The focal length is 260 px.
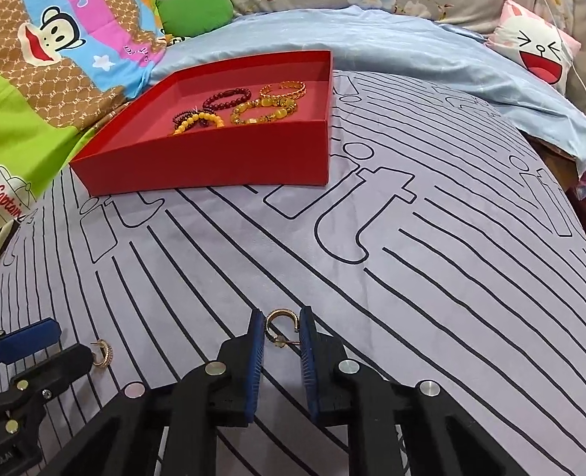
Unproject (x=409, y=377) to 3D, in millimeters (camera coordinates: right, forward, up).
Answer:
(54, 102, -63)

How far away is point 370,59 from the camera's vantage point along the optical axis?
392 mm

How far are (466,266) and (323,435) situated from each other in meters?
0.120

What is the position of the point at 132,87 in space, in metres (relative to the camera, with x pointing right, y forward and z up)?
(-0.343, 0.432, 0.336)

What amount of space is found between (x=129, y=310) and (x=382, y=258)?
0.509 feet

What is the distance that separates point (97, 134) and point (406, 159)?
305mm

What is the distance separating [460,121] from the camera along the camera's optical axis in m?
0.241

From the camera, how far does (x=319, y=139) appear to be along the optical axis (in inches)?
5.98

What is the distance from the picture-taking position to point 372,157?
7.92 inches

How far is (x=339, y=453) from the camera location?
3.32 inches

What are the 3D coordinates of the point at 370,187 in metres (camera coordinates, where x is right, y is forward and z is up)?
(0.054, 0.179, 0.036)

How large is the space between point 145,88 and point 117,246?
50.8cm

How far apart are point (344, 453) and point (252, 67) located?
16.32 inches

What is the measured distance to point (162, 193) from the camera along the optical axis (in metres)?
0.202

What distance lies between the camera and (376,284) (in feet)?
0.439

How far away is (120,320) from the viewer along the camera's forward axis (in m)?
0.134

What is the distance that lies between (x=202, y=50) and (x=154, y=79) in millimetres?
127

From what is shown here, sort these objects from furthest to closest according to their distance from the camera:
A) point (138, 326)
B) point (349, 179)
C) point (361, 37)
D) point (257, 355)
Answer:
point (361, 37), point (349, 179), point (138, 326), point (257, 355)

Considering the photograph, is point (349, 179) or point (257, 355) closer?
point (257, 355)

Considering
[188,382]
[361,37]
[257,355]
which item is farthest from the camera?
[361,37]

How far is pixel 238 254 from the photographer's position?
156mm

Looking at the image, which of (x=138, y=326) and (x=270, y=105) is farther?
(x=270, y=105)

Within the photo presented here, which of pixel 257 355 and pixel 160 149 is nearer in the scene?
pixel 257 355
